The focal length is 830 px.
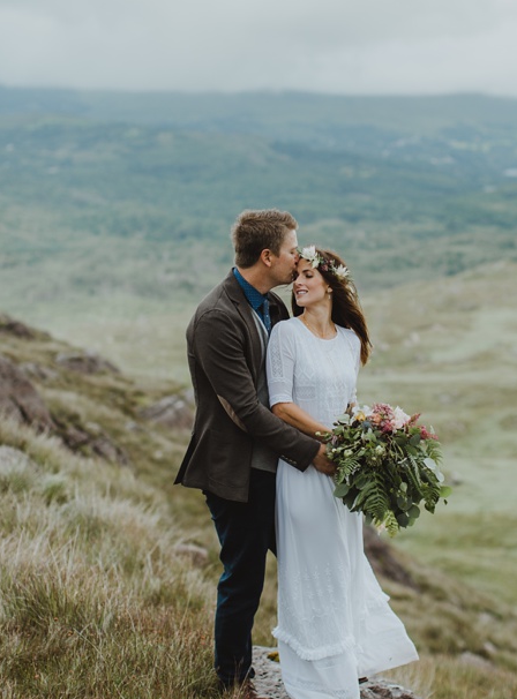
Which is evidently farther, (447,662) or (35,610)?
(447,662)

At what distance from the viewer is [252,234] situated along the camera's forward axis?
4.94 meters

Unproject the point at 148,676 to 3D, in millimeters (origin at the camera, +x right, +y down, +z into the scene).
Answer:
(-636, 1890, 4745)

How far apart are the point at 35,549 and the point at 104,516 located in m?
2.28

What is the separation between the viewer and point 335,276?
5.20 meters

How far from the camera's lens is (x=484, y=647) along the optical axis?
15337 mm

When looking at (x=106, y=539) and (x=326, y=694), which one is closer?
(x=326, y=694)

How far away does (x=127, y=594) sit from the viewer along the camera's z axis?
19.8ft

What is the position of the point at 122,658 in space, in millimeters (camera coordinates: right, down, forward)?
(-800, 1823, 4861)

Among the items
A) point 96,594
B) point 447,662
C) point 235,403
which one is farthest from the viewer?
point 447,662

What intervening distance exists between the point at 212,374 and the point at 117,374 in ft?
92.1

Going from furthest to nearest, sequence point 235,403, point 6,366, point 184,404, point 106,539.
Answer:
point 184,404 → point 6,366 → point 106,539 → point 235,403

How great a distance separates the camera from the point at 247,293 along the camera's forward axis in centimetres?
506

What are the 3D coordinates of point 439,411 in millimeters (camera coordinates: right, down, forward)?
(15304, 5233, 69327)

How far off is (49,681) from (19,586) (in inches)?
42.5

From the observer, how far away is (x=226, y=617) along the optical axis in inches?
197

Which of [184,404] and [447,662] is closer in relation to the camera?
[447,662]

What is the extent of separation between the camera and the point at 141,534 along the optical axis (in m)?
8.73

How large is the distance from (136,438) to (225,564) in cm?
1536

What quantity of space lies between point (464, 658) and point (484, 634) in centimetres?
302

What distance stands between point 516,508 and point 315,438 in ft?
116

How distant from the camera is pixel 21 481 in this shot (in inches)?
353

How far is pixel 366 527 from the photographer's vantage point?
19101mm
